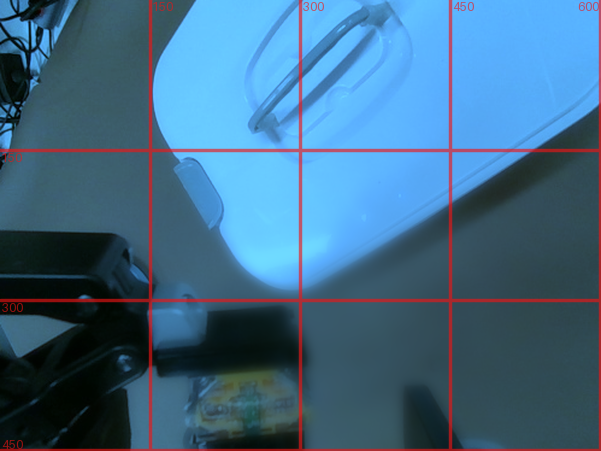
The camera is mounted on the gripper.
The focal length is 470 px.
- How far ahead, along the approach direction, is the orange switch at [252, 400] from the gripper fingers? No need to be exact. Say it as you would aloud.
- Five centimetres.
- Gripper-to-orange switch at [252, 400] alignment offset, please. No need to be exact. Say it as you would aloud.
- One centimetre left; three centimetres down.
